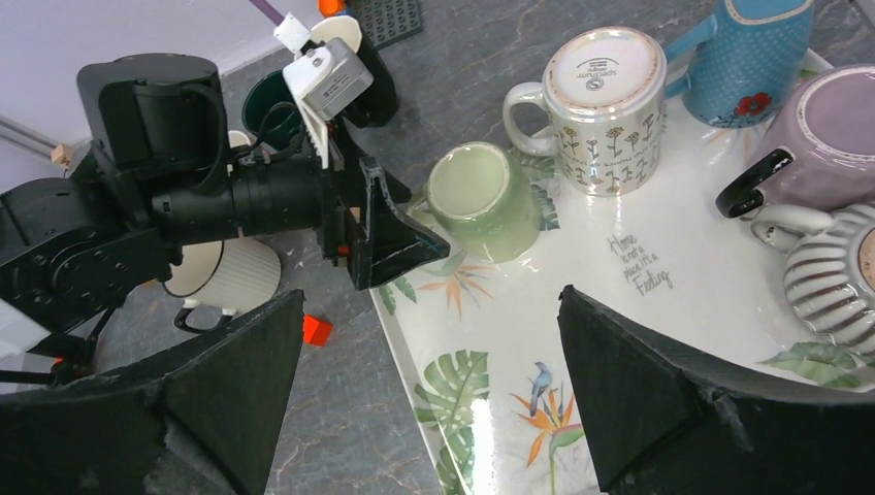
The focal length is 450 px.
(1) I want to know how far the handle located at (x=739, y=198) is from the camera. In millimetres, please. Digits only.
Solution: 323
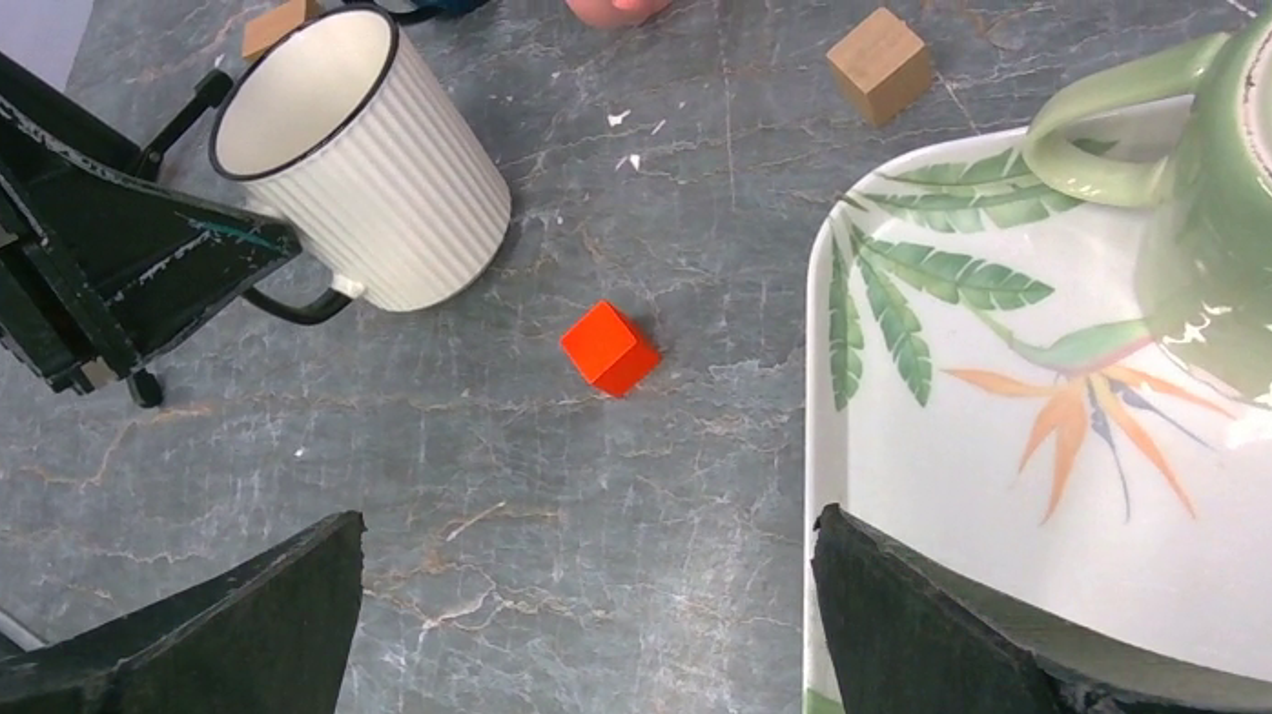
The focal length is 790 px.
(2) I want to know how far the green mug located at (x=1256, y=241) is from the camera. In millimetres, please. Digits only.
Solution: 164
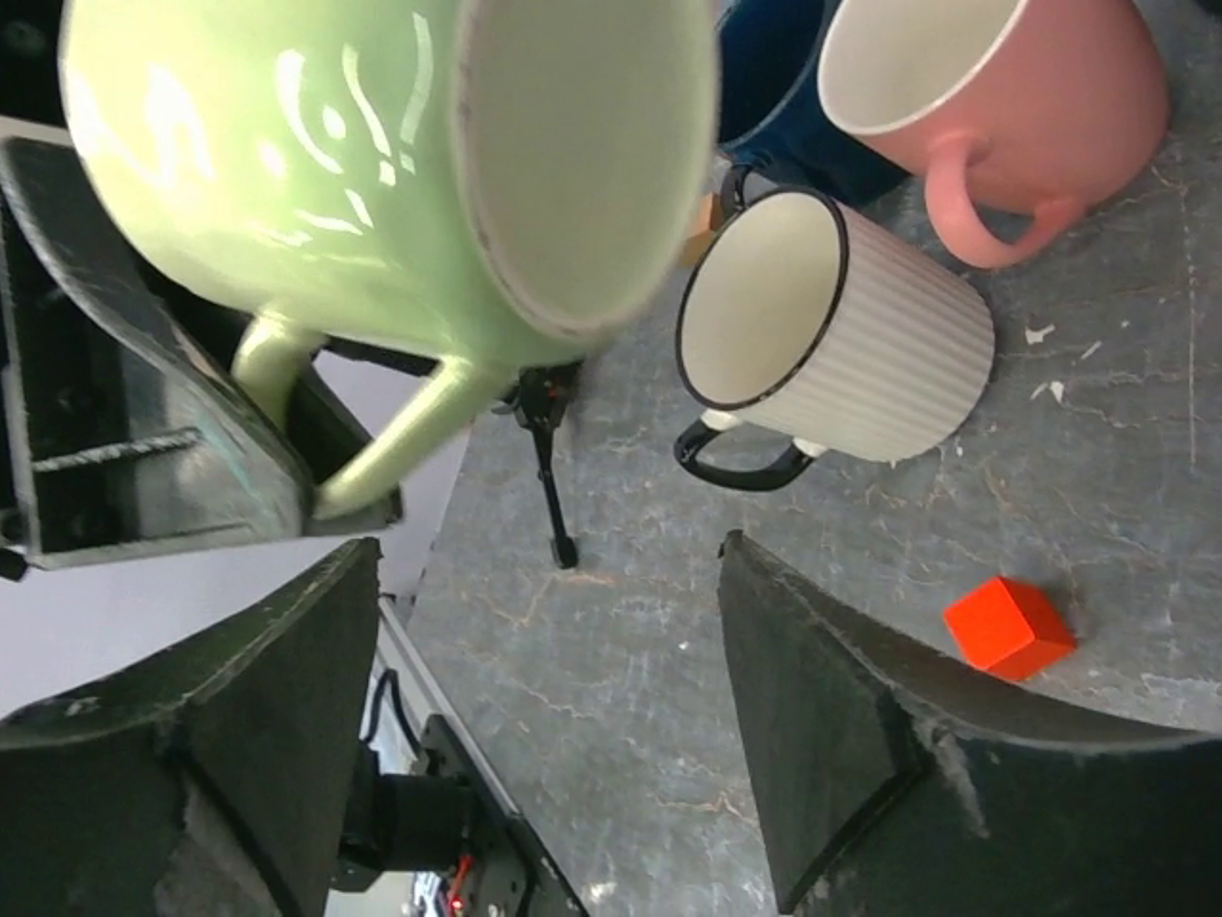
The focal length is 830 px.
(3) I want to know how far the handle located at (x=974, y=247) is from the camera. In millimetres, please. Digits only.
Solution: 259
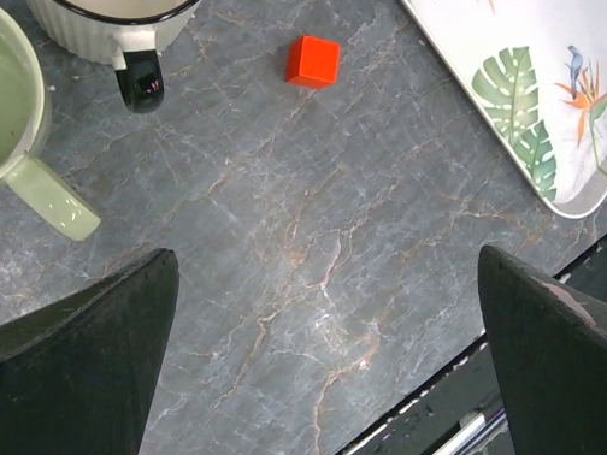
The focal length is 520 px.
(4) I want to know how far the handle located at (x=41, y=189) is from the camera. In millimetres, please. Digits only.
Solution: 212
